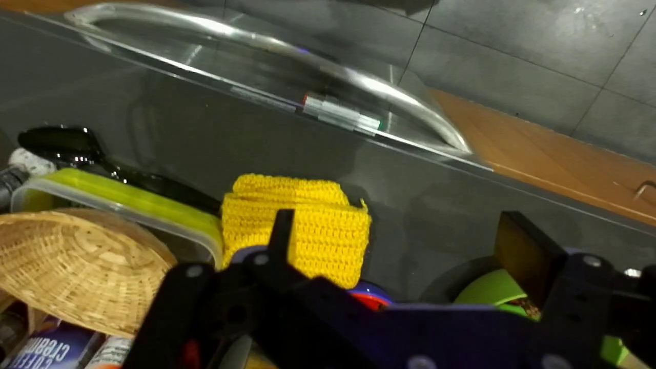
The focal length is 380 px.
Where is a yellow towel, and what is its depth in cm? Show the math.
Location: (325, 232)
Opposite edges: (222, 213), (369, 240)
Size in pixels = √((369 − 222)² + (240 − 213)²) = 149 px
True size ≈ 17.2 cm
Depth = focal length × true size ÷ size in pixels = 380 × 17.2 ÷ 149 = 43.9 cm
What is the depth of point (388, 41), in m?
1.164
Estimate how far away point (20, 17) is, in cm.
39.5
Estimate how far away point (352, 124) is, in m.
0.451
